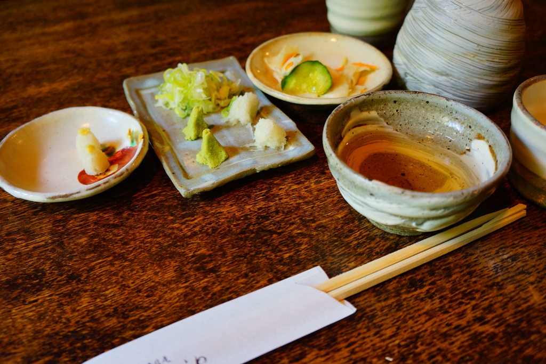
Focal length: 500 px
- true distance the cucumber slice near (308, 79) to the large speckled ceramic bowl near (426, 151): 4 in
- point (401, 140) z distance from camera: 12 in
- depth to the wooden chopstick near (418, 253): 10 in
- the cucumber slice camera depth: 14 in
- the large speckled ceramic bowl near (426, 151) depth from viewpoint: 12 in
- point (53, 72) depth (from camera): 17 in
